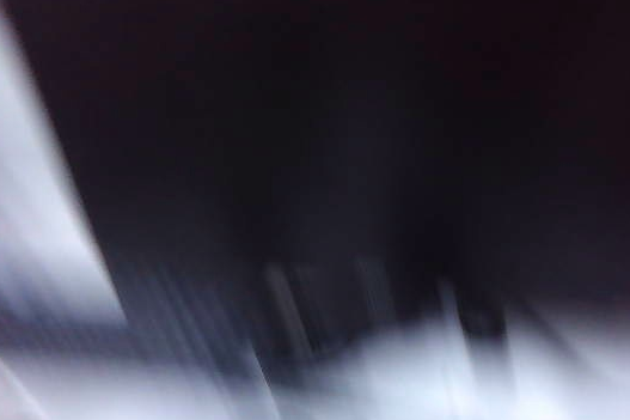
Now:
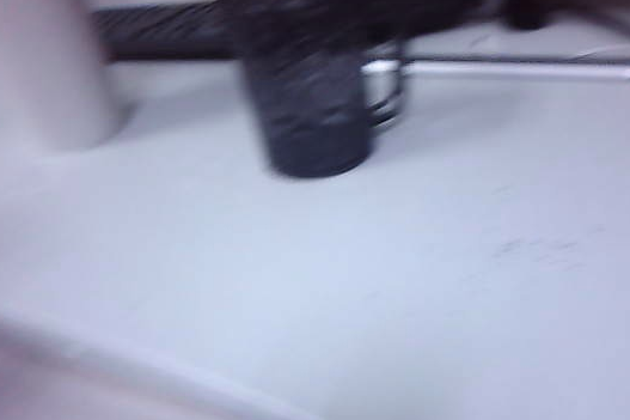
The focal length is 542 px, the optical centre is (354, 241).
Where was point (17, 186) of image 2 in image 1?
out of view
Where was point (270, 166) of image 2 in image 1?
out of view
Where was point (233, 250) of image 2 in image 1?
out of view
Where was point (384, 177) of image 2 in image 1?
out of view
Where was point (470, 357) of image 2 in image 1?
out of view
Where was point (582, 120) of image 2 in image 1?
out of view
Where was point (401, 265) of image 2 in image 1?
out of view
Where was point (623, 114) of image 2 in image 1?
out of view
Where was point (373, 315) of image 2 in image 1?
out of view
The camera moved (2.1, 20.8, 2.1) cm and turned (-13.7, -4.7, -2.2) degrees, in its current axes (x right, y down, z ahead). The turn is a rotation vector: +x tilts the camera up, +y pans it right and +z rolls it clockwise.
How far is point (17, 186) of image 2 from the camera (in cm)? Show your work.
Same point in image 1: out of view, so can't triangulate
Depth ~ 36.9 cm
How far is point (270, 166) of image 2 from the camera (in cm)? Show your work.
Same point in image 1: out of view, so can't triangulate
Depth ~ 34.0 cm
